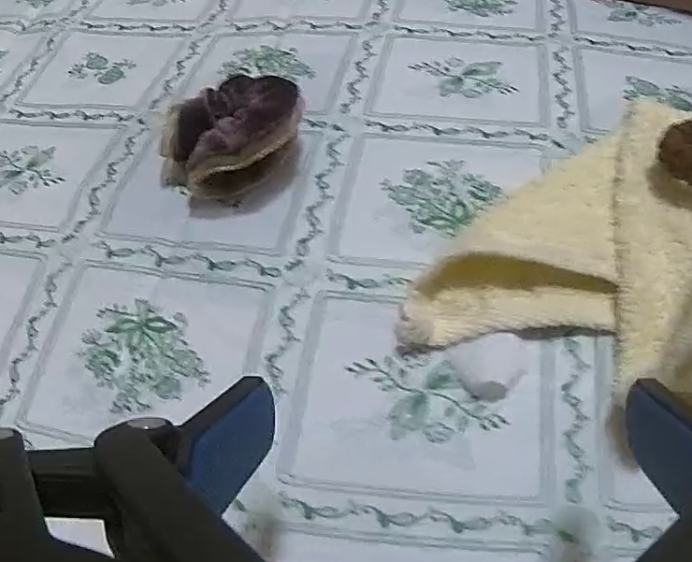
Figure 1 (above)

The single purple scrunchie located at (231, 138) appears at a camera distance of 26.4 cm.
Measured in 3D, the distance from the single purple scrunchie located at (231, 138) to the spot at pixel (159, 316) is 7.3 cm.
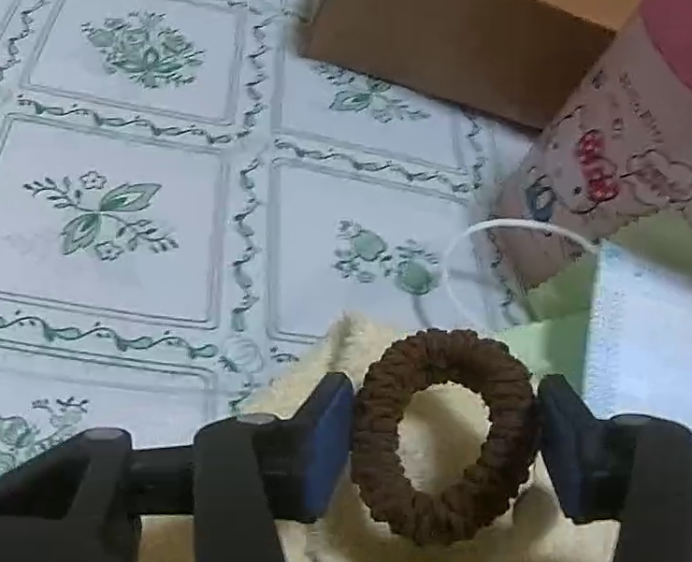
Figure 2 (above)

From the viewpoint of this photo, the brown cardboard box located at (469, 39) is 27.5 cm away.
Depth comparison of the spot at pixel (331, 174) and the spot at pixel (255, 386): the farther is the spot at pixel (331, 174).
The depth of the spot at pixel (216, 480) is 8.6 cm.
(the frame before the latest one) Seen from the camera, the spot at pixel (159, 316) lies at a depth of 25.5 cm.
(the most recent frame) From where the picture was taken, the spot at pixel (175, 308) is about 20.9 cm away.
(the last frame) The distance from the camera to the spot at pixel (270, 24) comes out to 29.7 cm.
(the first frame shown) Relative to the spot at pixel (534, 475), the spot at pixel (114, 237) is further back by 7.6 cm.
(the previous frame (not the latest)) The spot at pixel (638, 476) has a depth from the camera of 20.0 cm.
